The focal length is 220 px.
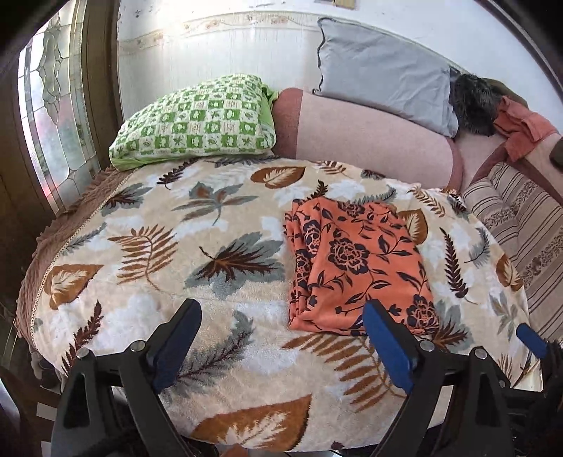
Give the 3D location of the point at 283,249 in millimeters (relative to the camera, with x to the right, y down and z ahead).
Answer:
(6, 16, 382)

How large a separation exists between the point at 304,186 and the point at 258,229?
20.3 centimetres

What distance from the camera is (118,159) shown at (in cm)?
48.7

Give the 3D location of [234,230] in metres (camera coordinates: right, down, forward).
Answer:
(-0.087, -0.020, 0.406)

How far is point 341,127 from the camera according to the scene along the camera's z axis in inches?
25.17

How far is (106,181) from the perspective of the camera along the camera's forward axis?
0.492 meters

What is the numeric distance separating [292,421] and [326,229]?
0.283 metres

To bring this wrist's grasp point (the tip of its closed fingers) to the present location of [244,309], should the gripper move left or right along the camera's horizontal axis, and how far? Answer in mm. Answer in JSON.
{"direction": "left", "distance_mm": 52}

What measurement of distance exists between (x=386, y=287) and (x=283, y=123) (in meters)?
0.612

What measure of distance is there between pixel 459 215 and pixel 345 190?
445 mm

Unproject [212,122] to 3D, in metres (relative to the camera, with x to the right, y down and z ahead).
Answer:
(-0.189, -0.329, 0.513)

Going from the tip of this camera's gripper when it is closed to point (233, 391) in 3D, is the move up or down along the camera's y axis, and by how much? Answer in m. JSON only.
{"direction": "down", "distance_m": 0.147}

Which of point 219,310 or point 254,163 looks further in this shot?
point 254,163

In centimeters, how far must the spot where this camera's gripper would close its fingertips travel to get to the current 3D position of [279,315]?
17.4

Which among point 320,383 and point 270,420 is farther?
point 320,383

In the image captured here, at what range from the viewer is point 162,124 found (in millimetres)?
481

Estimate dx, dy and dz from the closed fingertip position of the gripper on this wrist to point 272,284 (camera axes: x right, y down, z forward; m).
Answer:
(-0.012, 0.032, 0.198)

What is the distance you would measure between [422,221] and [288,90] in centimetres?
69.8

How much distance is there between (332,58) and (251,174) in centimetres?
57.9

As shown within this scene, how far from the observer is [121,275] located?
0.295 m

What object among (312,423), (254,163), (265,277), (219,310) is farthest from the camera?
(254,163)

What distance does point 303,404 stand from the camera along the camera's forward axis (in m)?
0.206

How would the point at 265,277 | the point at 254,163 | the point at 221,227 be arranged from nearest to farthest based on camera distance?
the point at 265,277 < the point at 221,227 < the point at 254,163

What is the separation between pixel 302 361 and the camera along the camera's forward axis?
0.245 metres

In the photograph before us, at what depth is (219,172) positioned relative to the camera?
53.9 cm

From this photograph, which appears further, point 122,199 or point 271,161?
point 271,161

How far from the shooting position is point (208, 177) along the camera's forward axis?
1.700 ft
